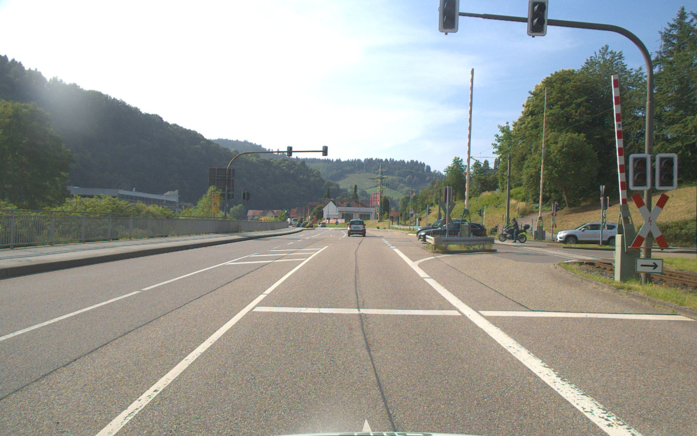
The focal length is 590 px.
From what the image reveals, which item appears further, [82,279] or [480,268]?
[480,268]

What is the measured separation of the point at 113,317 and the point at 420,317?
181 inches

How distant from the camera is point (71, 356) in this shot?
245 inches

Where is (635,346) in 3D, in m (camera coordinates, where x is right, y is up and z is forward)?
(3.46, -1.54, 7.21)

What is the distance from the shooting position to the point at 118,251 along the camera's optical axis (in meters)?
20.3

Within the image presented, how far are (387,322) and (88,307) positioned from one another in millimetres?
4839

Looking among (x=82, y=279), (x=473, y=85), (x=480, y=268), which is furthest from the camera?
(x=473, y=85)

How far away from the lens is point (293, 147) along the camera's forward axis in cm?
4904

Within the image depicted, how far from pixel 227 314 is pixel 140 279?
5581 mm

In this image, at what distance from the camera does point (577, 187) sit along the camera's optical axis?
68.4 m

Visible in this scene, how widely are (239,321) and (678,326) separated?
645 cm

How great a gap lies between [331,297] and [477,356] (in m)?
5.11

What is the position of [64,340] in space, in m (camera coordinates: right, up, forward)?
(-3.47, -1.43, 7.01)

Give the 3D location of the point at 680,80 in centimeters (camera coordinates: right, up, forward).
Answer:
(3576, 1394, 6426)

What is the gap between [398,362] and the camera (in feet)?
20.5

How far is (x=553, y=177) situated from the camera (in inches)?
2507

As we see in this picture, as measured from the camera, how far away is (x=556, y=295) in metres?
12.1

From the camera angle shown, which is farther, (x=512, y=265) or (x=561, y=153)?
(x=561, y=153)

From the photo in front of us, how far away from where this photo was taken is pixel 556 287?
1344 centimetres

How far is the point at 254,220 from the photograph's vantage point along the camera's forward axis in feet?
203

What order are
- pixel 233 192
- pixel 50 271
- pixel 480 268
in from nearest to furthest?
pixel 50 271 < pixel 480 268 < pixel 233 192

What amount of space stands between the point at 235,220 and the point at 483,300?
43.3 meters

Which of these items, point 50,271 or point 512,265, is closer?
point 50,271
